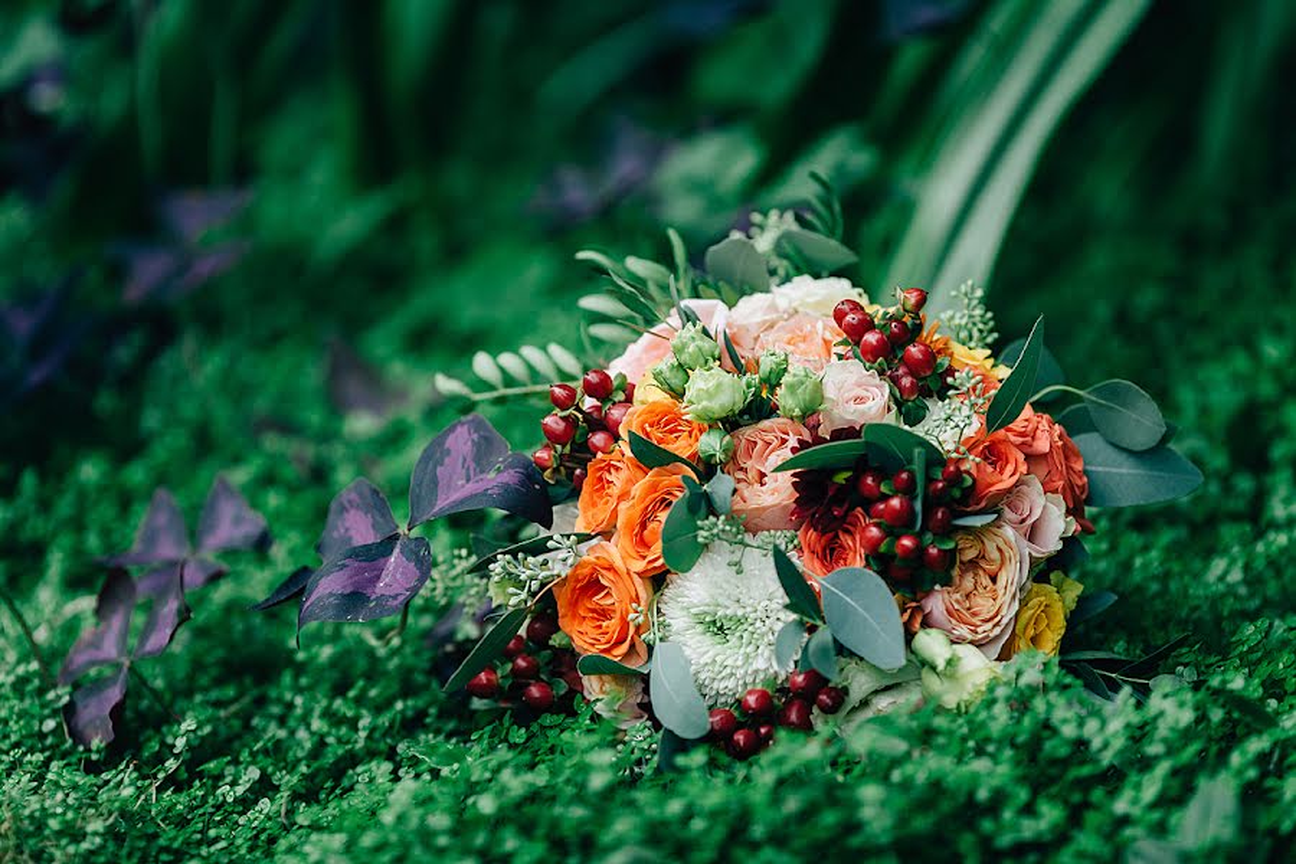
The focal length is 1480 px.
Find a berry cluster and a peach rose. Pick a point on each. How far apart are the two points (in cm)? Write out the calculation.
Berry cluster: pixel (772, 713), depth ≈ 58.1 cm
Peach rose: pixel (981, 589), depth ≈ 57.5 cm
Gap across the image ≈ 9.5 cm
Depth gap = 58.1 − 57.5 = 0.6 cm
Distance = √(gap across the image² + depth gap²) = √(9.5² + 0.6²) = 9.5 cm
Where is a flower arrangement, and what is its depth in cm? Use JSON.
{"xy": [763, 497], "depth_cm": 58.2}
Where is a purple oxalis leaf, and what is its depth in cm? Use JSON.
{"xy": [475, 477], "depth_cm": 61.9}
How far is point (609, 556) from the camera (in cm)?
59.1
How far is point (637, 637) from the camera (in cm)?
58.9
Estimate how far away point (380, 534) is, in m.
0.632
